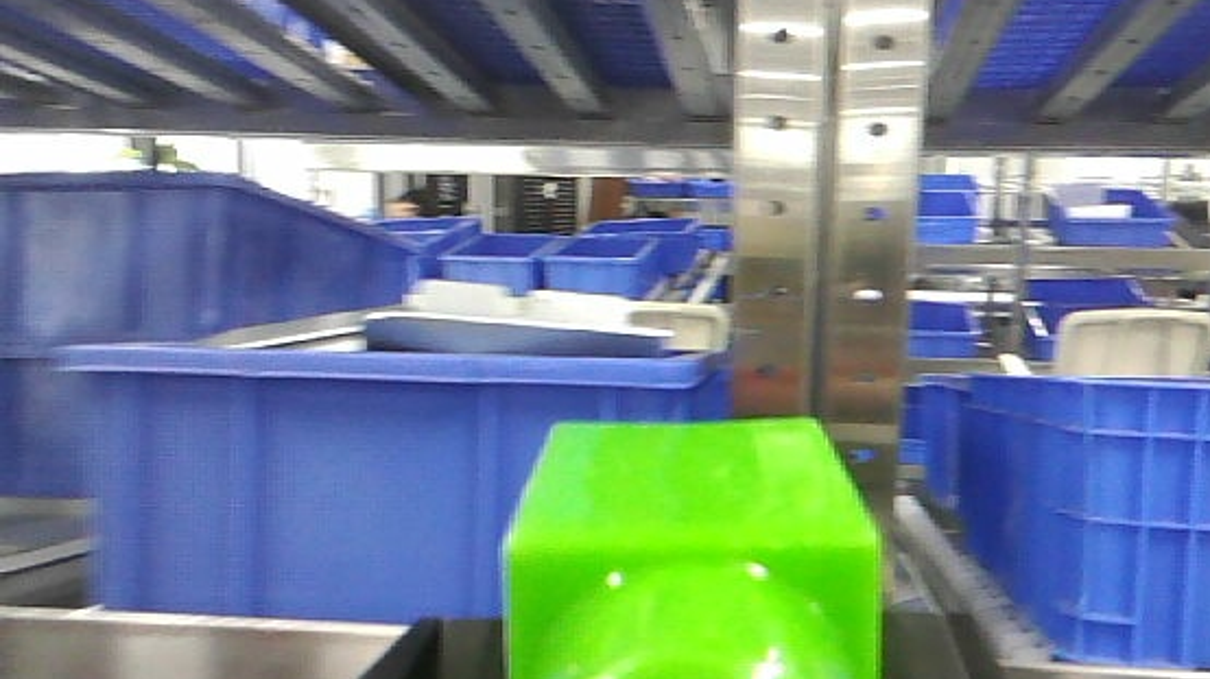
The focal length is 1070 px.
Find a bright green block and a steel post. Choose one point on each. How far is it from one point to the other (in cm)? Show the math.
Bright green block: at (697, 645), depth ~ 8.1 cm
Steel post: at (813, 188), depth ~ 63.4 cm
Offset across the image ~ 15.5 cm
Depth offset = 63.4 - 8.1 = 55.3 cm
Distance = sqrt(offset across the image**2 + depth offset**2) = sqrt(15.5**2 + 55.3**2) = 57.4 cm
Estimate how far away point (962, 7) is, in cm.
79.3
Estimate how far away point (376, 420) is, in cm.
56.2
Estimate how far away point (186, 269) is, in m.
0.896
